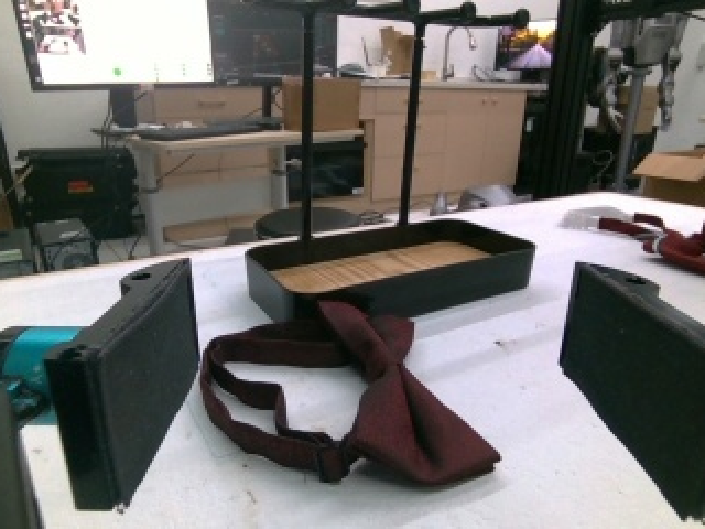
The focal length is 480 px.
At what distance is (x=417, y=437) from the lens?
187mm

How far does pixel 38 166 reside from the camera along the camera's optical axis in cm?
235.0

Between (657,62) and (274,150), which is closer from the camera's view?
(274,150)

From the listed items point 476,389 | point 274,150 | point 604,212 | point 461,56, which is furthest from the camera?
point 461,56

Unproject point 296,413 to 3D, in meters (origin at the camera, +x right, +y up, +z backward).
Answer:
(-0.026, -0.067, -0.215)

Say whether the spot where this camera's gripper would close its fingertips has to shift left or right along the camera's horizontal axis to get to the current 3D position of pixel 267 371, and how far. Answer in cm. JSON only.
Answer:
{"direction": "left", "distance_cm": 4.9}

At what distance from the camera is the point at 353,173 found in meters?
2.953

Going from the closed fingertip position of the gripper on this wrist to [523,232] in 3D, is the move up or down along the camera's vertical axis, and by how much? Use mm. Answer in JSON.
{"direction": "up", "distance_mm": 40}

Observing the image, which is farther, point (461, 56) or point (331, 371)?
point (461, 56)

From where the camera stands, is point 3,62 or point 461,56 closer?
point 3,62

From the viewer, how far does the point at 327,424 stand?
8.19 inches

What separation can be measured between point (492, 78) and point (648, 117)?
1.150m

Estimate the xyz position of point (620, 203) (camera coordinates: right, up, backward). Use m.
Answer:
(0.351, 0.080, -0.641)

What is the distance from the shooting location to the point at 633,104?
10.090 feet

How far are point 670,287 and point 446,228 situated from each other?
0.571 feet

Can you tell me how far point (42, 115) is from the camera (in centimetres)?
257.3

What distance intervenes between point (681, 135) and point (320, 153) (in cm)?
323.2

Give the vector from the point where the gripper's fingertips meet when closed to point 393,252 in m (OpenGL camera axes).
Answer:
(0.029, 0.017, -0.286)

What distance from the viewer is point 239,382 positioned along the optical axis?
0.216 metres

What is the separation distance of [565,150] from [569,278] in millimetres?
1364

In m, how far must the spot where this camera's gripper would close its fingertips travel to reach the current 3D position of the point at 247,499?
0.103

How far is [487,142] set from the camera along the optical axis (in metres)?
3.371

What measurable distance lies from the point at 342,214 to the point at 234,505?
131.6cm

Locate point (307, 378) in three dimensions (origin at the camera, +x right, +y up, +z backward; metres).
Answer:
(-0.023, -0.057, -0.242)

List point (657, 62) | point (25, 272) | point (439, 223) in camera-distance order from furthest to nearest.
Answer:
1. point (657, 62)
2. point (25, 272)
3. point (439, 223)

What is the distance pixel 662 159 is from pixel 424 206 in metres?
1.438

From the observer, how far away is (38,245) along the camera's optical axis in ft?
4.728
